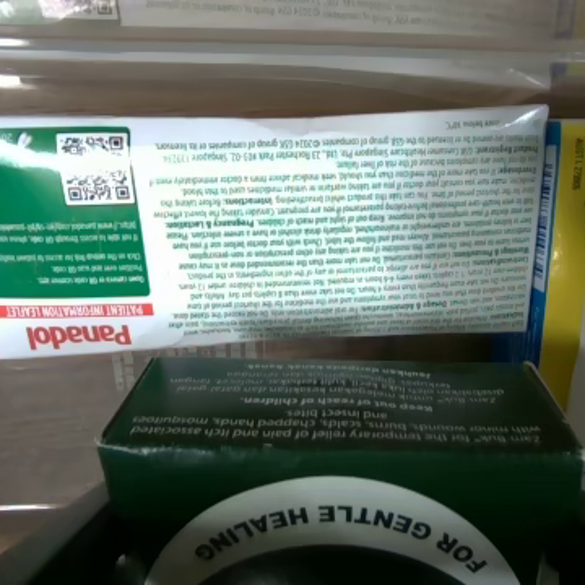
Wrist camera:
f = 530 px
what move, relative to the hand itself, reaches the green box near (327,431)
Go 0.1 centimeters to the left, 2.7 centimeters up and 1.8 centimeters back.
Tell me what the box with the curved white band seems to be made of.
Thin cardboard
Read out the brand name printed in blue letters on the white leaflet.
The brand name is red, reading Panadol.
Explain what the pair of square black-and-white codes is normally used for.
They are QR codes, scanned with a phone camera to open linked information.
